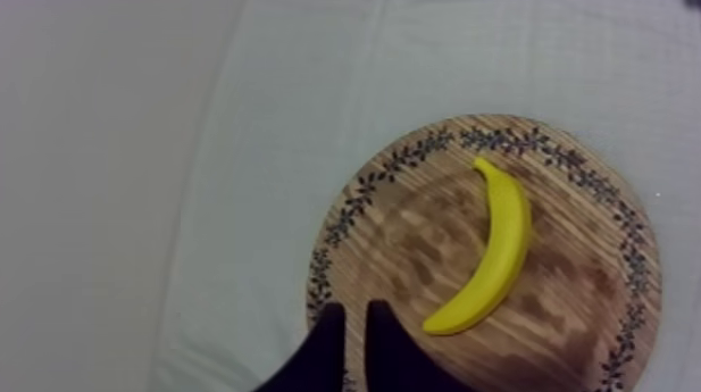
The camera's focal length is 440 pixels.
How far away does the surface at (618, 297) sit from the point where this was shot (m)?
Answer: Roughly 0.316 m from the viewpoint.
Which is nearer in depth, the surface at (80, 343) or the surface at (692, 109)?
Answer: That's the surface at (692, 109).
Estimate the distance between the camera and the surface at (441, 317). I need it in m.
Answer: It's 0.382 m away.
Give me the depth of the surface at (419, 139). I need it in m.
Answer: About 0.425 m.
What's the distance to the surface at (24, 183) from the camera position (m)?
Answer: Around 0.356 m.
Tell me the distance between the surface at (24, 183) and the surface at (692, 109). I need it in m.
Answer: It's about 0.649 m.
